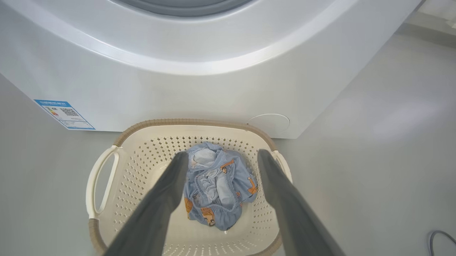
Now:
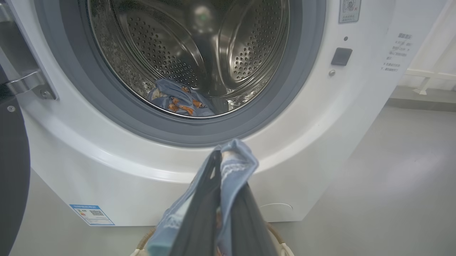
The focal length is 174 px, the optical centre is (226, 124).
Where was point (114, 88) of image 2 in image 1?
out of view
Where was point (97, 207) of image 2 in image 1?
[67, 103]
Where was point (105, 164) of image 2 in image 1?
[59, 40]
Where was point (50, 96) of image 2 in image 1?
out of view
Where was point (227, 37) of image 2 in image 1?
out of view
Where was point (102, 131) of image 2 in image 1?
out of view
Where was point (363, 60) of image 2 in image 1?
out of view
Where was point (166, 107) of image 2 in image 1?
out of view
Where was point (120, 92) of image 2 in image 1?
out of view
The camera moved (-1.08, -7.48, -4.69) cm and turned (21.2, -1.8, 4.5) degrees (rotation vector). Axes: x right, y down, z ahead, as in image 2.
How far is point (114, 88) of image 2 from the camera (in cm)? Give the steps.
Same point in image 1: out of view, so can't triangulate
Estimated depth ≈ 28.4 cm
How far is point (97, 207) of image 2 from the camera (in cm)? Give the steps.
Same point in image 1: (67, 103)
Lens distortion: too large to triangulate
Estimated depth ≈ 37.4 cm
